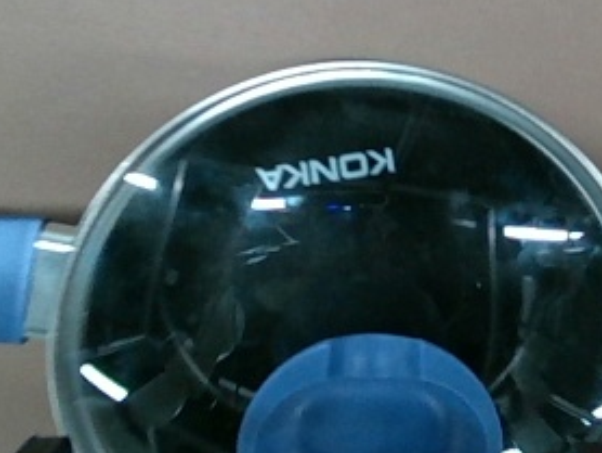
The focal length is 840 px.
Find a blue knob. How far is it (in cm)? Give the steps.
Pixel: (371, 443)
Endpoints: (236, 452), (500, 445)
Apparent size = sqrt((500 - 236)^2 + (452 - 445)^2) = 264 px
Real size ≈ 6.0 cm
Distance from the camera = focal length * real size / apparent size = 840 * 6.0 / 264 = 19.1 cm
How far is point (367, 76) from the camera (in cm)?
22.2
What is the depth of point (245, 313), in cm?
23.1
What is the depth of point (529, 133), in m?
0.224
